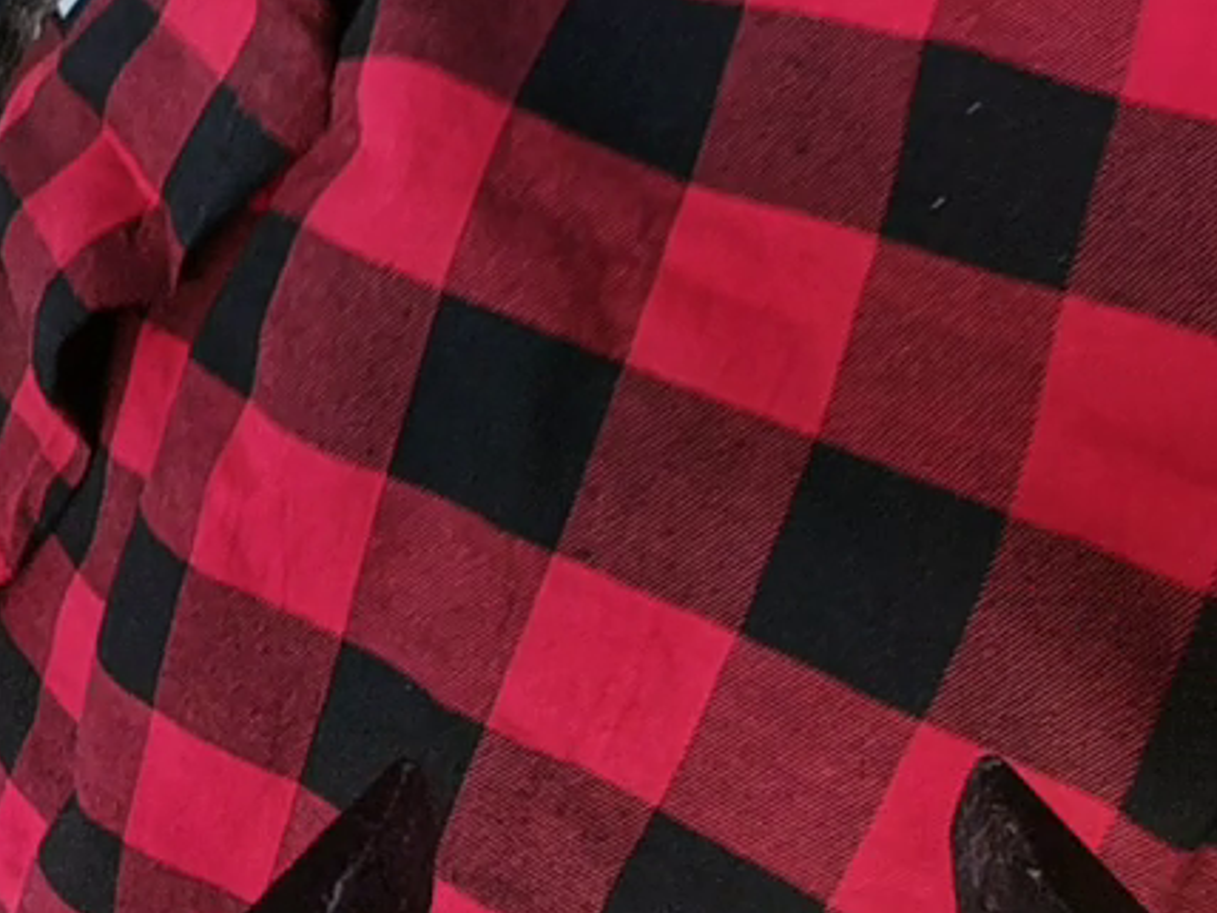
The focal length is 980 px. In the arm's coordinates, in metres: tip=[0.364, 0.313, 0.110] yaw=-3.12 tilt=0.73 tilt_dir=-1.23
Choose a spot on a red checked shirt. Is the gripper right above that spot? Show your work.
Red checked shirt: at (834, 214)
Where the gripper would land: (814, 697)
Error right in the image ≈ 0.007 m
Error up in the image ≈ 0.091 m
Image right, in the arm's axes = (cos(yaw), sin(yaw)) = (cos(-3.12), sin(-3.12)) = (-1.000, -0.022)
Image up, in the arm's axes = (-sin(yaw), cos(yaw)) = (0.022, -1.000)
Move = error right × image right + error up × image up = 0.007 × (-1.000, -0.022) + 0.091 × (0.022, -1.000) = (-0.005, -0.091) m
Target = tip + move = (0.364, 0.313) + (-0.005, -0.091) = (0.359, 0.222) m
Length of the move = √((-0.005)² + (-0.091)²) = 0.091 m
Lined up (within 0.02 m)? 0.091 ≥ 0.02, so no
